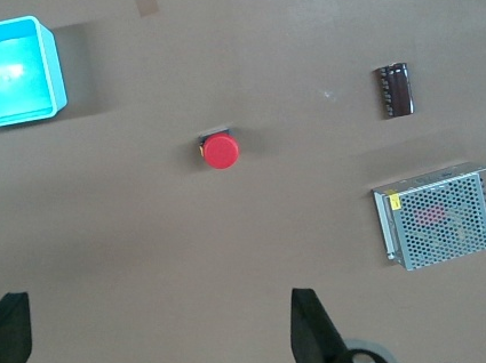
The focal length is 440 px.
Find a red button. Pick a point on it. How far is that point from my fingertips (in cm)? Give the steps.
Where the fingertips would meet: at (163, 301), depth ≈ 16.4 cm
Red button: at (220, 150), depth ≈ 47.8 cm
Forward = object depth - fingertip depth = 47.8 - 16.4 = 31.4 cm
Right of the fingertips ≈ 4.2 cm
Down from the fingertips ≈ -4.5 cm
Straight-line distance = √(forward² + right² + down²) = √(31.4² + 4.2² + (-4.5)²) = 32.0 cm
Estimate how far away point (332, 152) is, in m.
0.555
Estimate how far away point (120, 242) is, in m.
0.569
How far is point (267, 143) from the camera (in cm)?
55.3
